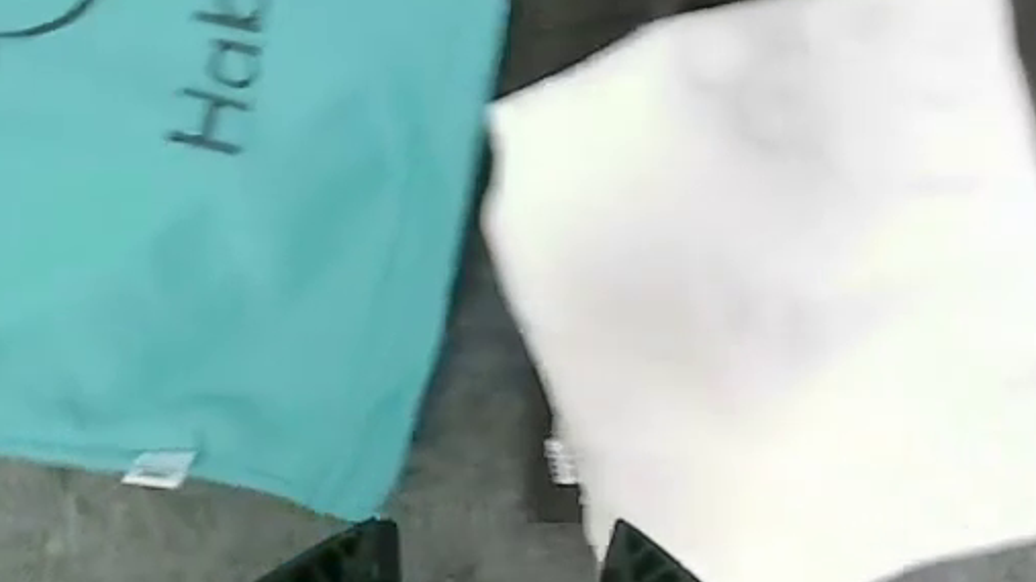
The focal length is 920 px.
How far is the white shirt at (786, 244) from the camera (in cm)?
24.8
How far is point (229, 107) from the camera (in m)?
0.256
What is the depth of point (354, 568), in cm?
12.2
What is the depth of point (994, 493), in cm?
26.3
